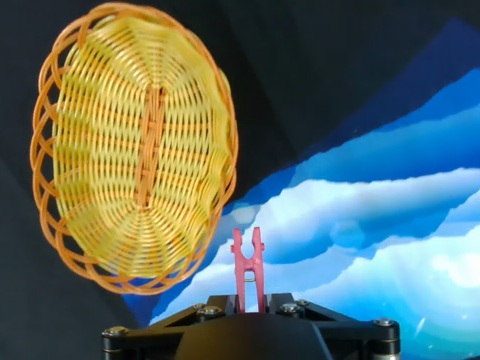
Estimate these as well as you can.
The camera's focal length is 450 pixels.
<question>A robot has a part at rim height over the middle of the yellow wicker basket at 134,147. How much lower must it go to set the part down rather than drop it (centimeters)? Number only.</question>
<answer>3.5</answer>
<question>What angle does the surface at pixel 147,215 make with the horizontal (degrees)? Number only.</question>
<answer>6</answer>
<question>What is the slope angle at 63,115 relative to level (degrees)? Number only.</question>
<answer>51</answer>
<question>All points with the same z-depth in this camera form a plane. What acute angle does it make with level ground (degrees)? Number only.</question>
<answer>24</answer>
